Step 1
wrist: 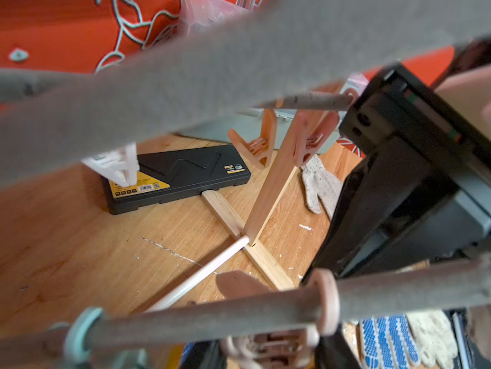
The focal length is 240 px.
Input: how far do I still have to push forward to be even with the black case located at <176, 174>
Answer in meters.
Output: 0.31m
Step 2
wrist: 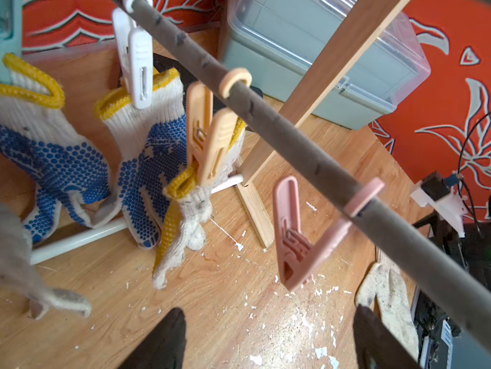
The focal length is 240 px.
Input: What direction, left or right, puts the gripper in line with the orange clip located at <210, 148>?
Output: left
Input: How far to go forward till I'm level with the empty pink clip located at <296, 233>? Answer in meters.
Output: 0.03m
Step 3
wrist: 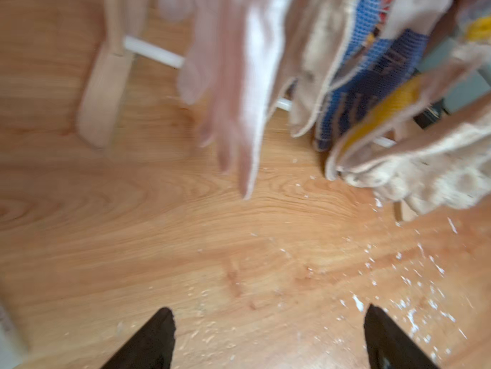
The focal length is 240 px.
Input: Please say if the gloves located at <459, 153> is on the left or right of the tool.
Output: right
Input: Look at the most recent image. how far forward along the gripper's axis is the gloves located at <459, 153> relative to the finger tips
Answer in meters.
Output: 0.15m
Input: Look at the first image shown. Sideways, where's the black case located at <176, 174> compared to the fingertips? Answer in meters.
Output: left: 0.16m
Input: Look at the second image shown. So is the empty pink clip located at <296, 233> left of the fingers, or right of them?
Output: right
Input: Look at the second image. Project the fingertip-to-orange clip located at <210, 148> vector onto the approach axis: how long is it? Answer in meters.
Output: 0.06m
